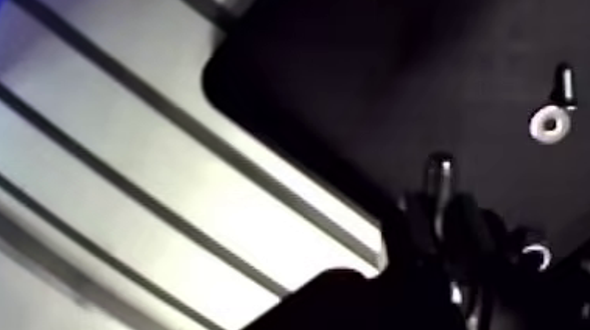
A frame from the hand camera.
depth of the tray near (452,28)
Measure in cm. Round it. ~22 centimetres
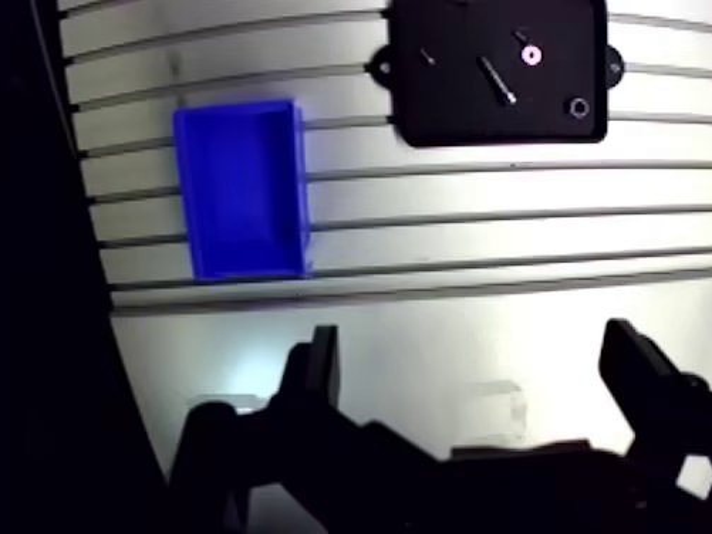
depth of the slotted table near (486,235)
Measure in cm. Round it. ~53 centimetres
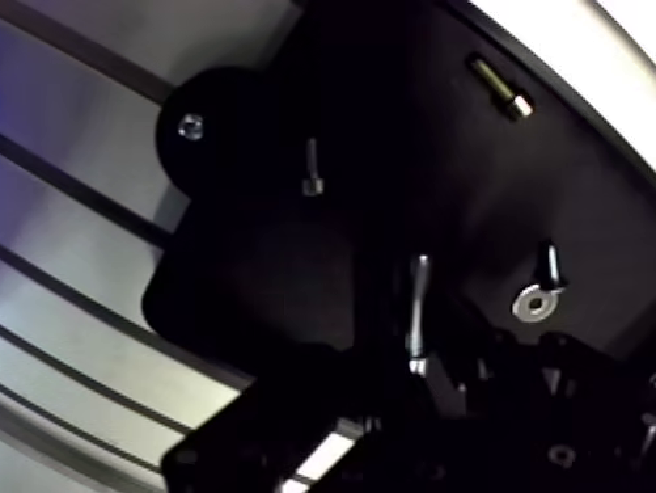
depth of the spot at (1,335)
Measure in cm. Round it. ~21 centimetres
